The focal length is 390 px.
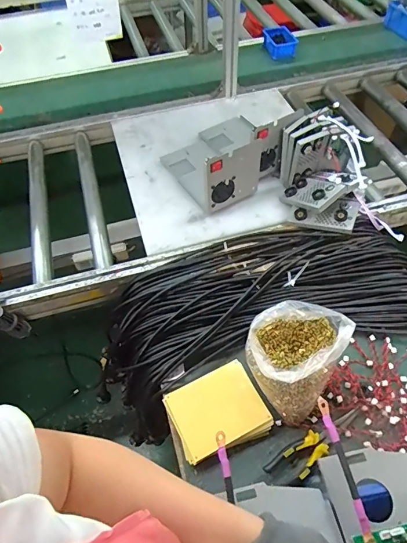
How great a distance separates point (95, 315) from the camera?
1.572m

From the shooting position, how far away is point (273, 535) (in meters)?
0.362

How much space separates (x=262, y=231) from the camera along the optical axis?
0.950 m

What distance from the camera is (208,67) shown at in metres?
1.357

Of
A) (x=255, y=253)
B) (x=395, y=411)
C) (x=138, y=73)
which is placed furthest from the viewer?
(x=138, y=73)

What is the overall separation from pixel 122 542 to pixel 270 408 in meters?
0.489

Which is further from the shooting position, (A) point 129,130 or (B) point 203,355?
(A) point 129,130

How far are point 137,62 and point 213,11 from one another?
0.689 metres

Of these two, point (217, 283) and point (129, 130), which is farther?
point (129, 130)

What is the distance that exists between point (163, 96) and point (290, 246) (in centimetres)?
75.9

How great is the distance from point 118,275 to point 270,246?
36.3cm

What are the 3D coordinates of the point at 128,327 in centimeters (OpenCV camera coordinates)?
(-15.8, 11.9, 81.9)

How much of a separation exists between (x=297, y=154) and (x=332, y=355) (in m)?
0.536

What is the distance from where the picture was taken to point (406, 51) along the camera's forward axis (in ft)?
4.796

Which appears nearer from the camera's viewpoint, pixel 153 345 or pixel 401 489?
pixel 401 489

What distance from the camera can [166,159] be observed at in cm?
112.3

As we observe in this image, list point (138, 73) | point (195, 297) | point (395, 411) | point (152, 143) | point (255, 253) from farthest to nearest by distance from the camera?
point (138, 73), point (152, 143), point (255, 253), point (195, 297), point (395, 411)

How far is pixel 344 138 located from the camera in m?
0.945

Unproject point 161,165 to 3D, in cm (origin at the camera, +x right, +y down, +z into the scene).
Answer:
(-12.1, -30.5, 110.9)

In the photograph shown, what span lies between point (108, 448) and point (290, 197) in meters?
0.768

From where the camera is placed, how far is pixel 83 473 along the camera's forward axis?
368 mm

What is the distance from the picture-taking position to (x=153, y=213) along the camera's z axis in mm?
1015

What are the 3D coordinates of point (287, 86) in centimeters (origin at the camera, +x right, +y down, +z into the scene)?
(29.7, -65.1, 135.8)
